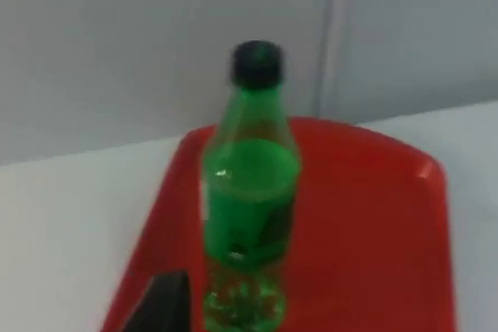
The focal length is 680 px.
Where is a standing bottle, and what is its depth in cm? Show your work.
Position in the image: (250, 195)
Opposite edges: (201, 195), (294, 195)
Span in pixels = 294 − 201 = 93 px
Real span ≈ 5.8 cm
Distance = focal length × real span ÷ span in pixels = 680 × 5.8 ÷ 93 = 42.4 cm
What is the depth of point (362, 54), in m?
0.710
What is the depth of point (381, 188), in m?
0.640
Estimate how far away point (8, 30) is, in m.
0.595
